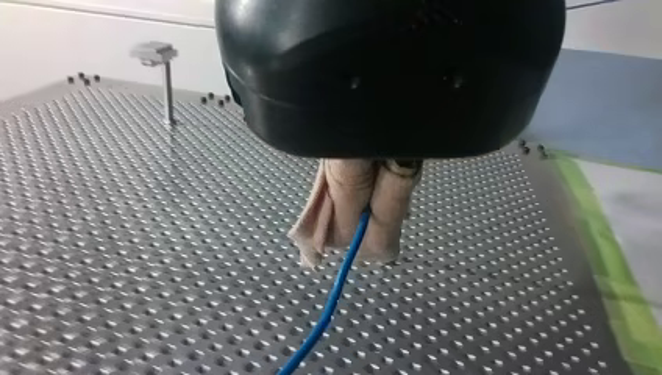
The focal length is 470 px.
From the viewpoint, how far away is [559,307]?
0.413 m

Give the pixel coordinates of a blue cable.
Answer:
[333, 300]

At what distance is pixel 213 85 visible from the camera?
1275 mm

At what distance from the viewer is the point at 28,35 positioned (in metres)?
1.268

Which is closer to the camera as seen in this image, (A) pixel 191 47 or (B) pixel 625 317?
(B) pixel 625 317

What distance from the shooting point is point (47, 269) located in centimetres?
38.7

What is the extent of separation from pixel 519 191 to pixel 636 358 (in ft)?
0.922

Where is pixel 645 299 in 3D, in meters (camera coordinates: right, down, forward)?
(0.285, 0.089, 0.438)

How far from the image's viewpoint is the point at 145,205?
1.606 feet

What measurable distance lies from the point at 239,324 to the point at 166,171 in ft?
0.887

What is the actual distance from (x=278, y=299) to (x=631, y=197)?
51.7 centimetres

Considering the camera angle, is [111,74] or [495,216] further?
[111,74]

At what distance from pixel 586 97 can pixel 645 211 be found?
1.408ft

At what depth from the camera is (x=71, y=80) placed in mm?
819

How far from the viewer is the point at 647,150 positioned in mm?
810

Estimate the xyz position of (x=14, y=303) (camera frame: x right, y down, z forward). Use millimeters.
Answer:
(-237, 75, 349)

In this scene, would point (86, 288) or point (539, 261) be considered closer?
point (86, 288)

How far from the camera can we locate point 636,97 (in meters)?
0.968
